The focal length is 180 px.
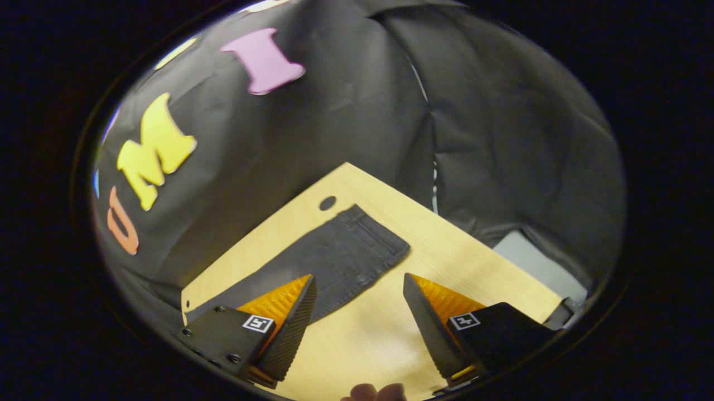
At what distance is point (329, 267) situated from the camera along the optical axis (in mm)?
303

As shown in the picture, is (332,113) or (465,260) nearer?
(465,260)

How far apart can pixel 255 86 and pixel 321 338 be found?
61.1cm

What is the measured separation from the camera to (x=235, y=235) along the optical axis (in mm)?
506

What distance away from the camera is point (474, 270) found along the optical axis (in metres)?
0.20

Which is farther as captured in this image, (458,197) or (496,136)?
(458,197)

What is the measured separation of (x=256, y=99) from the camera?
31.6cm

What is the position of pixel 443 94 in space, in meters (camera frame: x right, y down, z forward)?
(0.324, -0.476, 0.506)

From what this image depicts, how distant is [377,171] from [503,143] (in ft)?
1.84

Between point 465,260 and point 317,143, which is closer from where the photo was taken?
point 465,260

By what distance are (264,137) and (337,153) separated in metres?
0.24

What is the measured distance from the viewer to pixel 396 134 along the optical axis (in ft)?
1.92

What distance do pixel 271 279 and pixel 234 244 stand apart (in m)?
0.31

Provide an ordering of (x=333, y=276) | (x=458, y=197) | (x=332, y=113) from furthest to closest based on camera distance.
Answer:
(x=458, y=197) > (x=332, y=113) > (x=333, y=276)

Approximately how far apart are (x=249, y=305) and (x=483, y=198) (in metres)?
0.99

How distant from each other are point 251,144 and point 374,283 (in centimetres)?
46.7

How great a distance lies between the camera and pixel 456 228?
0.27 meters

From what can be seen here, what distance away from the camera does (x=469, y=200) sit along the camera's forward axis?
0.81m

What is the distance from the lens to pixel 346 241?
336mm

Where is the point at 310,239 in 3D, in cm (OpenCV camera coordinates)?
(-10.5, 8.8, 38.2)

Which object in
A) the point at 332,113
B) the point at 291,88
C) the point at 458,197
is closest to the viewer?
the point at 291,88

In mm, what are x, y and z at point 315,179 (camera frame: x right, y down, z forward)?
(-140, -96, 568)

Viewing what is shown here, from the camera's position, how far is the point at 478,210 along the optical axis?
821 mm
